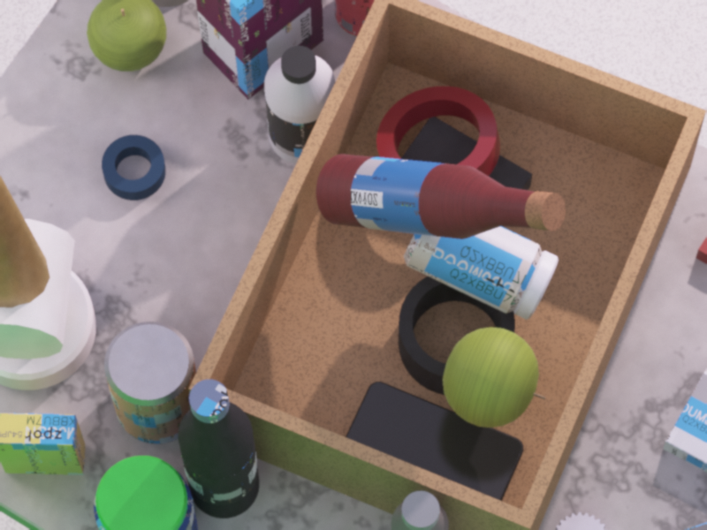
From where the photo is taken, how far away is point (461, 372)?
2.17m

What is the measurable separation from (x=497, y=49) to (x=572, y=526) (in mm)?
414

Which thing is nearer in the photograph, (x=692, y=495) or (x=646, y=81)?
(x=692, y=495)

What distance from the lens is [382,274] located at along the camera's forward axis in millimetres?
2325

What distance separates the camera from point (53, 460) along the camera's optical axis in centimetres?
222.6

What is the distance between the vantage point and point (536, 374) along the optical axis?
2.19 metres

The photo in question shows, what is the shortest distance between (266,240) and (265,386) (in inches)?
5.77

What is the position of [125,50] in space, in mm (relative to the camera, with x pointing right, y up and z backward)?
(-202, 190, -2351)

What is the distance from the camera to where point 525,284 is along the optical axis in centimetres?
221.0

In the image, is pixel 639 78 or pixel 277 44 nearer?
pixel 277 44

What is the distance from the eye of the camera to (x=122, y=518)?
7.033 feet

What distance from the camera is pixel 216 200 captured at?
92.74 inches

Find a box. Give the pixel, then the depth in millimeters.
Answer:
(41,443), 2185 millimeters

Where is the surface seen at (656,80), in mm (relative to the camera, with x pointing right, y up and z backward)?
(371, 226, -3254)

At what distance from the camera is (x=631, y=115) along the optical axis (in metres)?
2.29

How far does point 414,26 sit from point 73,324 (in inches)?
15.45

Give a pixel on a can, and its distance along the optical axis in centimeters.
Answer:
(150,380), 217.8 centimeters

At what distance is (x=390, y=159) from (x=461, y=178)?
0.295 feet

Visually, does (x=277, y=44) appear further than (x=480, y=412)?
Yes
